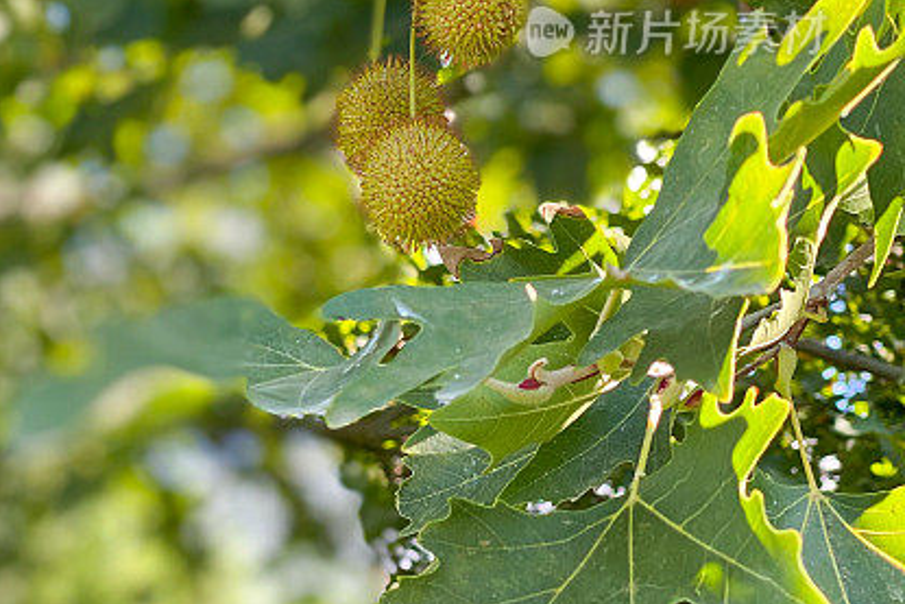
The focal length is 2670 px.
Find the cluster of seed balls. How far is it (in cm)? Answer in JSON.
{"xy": [448, 11], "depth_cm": 56.3}
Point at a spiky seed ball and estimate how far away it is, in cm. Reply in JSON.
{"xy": [419, 184], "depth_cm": 54.8}
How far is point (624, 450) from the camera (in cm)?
50.6
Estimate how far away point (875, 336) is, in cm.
54.7
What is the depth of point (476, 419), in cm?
48.6
